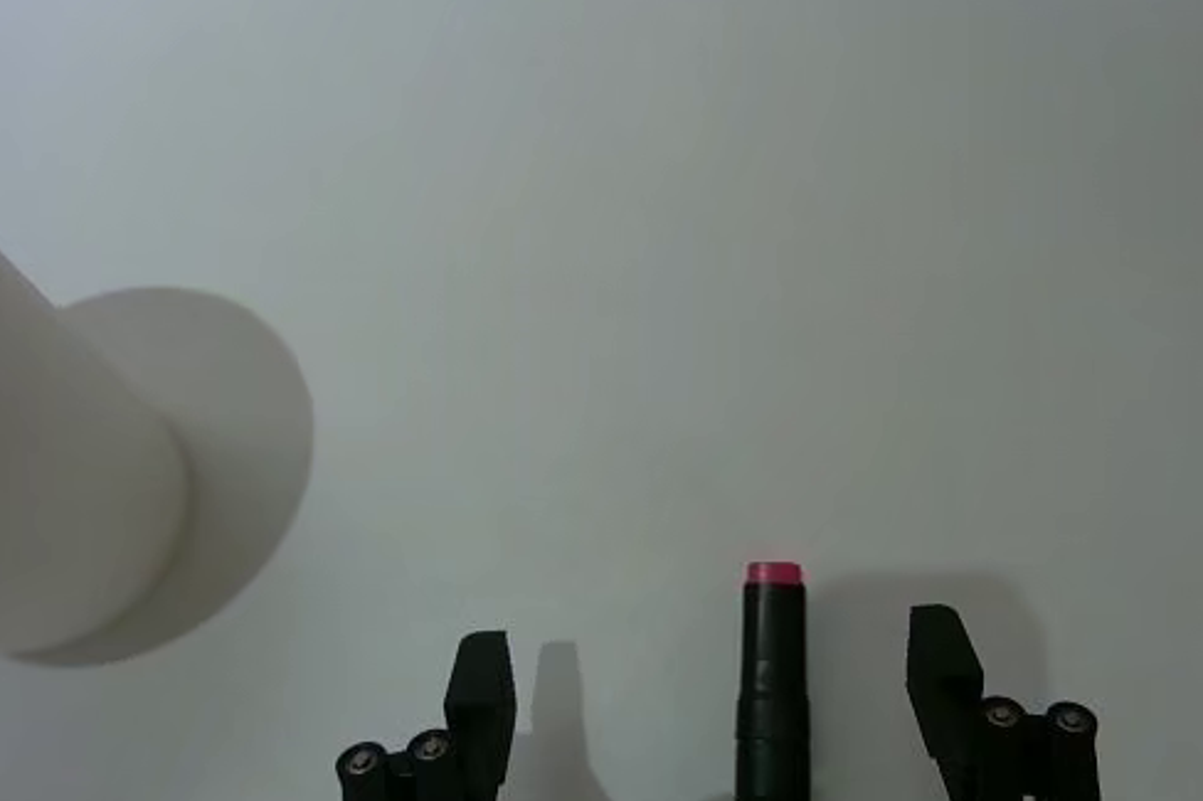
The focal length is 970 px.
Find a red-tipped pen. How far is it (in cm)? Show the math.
Location: (770, 698)
Edge pixels: (738, 715), (809, 715)
Size in the image = 809 - 738 = 71 px
Physical size ~ 1.5 cm
Distance from the camera = focal length * physical size / size in the image = 970 * 1.5 / 71 = 20.5 cm
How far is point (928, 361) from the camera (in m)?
0.253
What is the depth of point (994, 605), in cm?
23.2
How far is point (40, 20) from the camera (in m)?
0.290
